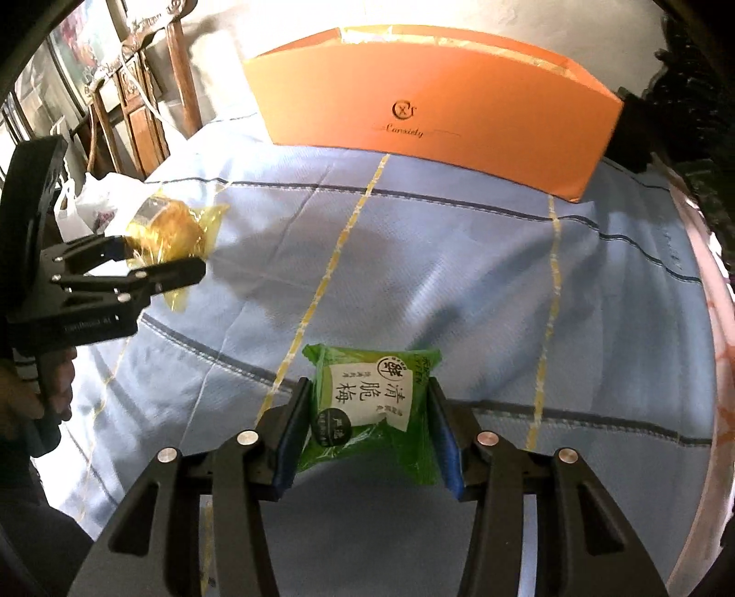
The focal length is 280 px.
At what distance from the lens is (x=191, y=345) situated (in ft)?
0.55

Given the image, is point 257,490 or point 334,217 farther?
point 334,217

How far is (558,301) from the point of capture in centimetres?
15.5

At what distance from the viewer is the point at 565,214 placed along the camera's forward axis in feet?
0.62

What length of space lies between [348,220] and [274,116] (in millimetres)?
160

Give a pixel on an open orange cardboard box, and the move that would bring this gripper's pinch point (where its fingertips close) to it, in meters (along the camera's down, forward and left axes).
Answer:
[437,106], offset (-0.199, 0.046, -0.053)

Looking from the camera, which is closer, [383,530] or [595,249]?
[383,530]

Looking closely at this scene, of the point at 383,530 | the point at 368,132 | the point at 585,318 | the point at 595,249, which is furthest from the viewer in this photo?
the point at 368,132

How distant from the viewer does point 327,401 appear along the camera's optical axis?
94mm

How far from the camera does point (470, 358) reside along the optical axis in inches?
5.74

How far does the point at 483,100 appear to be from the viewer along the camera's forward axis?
0.15 m

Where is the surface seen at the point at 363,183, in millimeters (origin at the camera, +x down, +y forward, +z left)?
(-108, 220, 4)

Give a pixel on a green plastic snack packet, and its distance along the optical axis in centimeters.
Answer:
(372, 404), 9.4 centimeters

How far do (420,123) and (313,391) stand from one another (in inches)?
8.59

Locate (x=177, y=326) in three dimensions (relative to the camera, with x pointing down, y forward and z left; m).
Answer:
(0.010, 0.176, 0.141)

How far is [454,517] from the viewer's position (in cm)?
10.9

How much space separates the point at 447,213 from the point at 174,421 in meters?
0.24

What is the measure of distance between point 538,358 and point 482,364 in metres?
0.04

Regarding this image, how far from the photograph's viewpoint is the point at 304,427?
93 millimetres

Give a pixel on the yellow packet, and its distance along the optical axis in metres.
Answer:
[175,230], 0.131 metres
